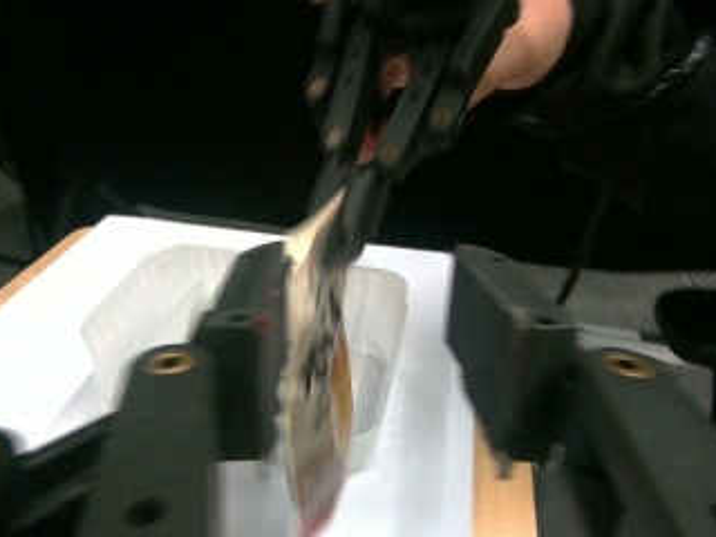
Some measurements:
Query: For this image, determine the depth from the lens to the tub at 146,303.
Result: 0.422 m
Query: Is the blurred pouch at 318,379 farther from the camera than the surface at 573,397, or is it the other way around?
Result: the blurred pouch at 318,379
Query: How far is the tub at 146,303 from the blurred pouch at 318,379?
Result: 0.305 m
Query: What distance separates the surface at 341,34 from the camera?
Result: 0.196 m
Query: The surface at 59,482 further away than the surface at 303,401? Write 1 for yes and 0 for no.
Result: 0
